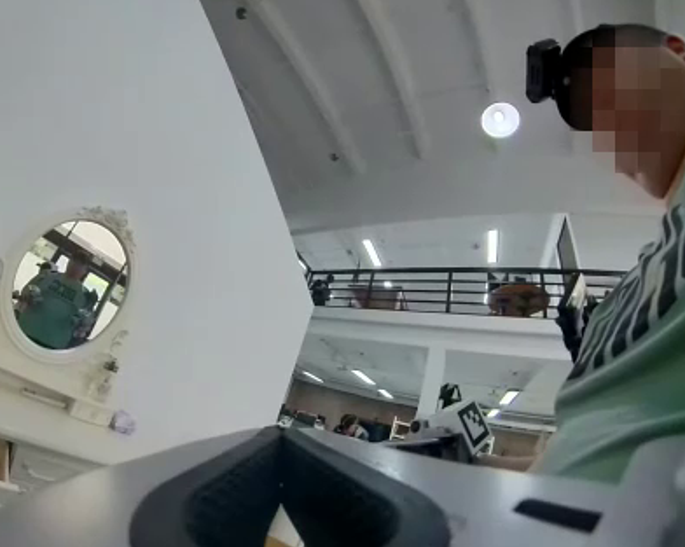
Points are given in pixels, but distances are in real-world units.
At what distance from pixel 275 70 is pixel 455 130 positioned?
11.454 ft

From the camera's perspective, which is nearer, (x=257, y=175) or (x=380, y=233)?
(x=257, y=175)

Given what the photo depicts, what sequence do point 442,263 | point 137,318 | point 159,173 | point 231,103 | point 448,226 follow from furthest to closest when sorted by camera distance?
point 442,263 → point 448,226 → point 231,103 → point 159,173 → point 137,318

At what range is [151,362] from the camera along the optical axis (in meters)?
0.988

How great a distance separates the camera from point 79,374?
0.680m

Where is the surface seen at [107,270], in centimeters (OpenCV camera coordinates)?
(-100.0, -3.7, 85.8)

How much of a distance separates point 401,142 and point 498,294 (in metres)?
3.371

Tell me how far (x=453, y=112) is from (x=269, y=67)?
342.8 centimetres

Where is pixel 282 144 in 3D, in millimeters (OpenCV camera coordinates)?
(-1197, -2829, 5379)

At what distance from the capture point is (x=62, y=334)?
0.658 m

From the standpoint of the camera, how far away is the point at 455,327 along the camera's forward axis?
3.503 metres

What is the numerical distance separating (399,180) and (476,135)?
1.723m

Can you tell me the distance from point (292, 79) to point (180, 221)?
4655 millimetres

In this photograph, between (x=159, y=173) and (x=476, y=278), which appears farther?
(x=476, y=278)

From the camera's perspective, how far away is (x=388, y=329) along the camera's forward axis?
154.72 inches

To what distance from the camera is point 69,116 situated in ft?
2.165

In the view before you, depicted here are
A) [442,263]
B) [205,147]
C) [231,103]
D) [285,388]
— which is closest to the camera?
[205,147]

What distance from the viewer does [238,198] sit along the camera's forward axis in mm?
1598

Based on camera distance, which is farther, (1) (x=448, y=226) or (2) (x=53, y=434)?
(1) (x=448, y=226)

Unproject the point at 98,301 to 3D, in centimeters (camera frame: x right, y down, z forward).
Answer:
(-101.8, 10.1, 81.4)

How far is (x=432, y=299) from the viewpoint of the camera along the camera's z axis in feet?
13.449

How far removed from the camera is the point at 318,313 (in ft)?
14.853

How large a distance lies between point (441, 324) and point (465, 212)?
2.432 m
